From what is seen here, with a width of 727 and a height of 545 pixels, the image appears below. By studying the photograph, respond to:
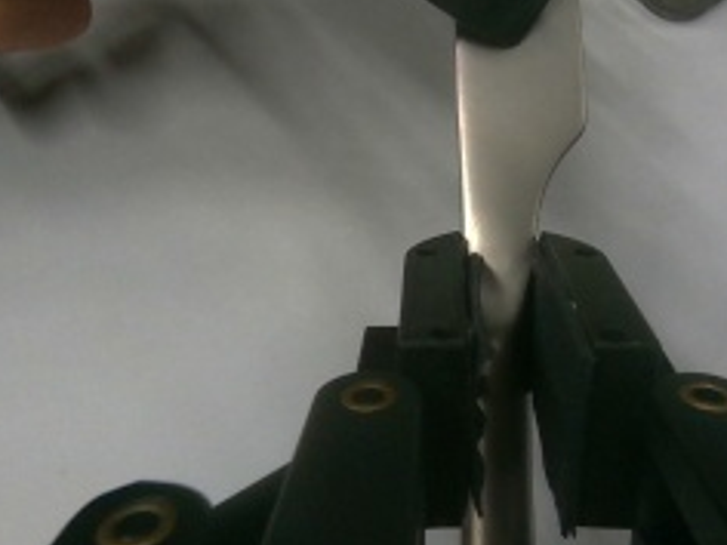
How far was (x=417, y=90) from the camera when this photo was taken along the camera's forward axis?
0.595ft

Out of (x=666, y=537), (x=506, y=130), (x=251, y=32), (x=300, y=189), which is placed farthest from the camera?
(x=251, y=32)

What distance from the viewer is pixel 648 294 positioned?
0.15 m

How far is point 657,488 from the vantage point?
0.222ft

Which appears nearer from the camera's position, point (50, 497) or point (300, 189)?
point (50, 497)

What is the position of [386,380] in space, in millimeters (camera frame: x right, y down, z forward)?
(3, 12, 73)

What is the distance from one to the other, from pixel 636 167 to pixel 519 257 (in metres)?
0.09

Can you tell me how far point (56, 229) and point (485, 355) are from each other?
0.13 m

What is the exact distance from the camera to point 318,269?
0.536ft

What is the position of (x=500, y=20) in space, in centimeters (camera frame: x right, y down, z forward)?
(1.8, -3.4, 8.7)

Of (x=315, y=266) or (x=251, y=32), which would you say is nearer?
(x=315, y=266)

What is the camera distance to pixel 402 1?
196 millimetres

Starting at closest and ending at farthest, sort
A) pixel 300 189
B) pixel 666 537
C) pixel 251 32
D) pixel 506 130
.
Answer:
pixel 666 537
pixel 506 130
pixel 300 189
pixel 251 32

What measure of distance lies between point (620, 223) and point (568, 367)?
92 mm

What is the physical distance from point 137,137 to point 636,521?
16.1 centimetres

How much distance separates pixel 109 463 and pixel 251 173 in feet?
0.25

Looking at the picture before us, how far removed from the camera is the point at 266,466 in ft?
0.48

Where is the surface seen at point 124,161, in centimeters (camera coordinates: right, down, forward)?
(-6.3, -3.0, 18.5)

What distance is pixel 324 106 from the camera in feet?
0.60

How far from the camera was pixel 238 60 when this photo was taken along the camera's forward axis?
7.67 inches

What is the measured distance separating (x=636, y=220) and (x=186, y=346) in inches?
4.35

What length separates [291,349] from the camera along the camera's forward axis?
15.6 centimetres

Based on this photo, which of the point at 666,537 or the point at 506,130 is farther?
the point at 506,130
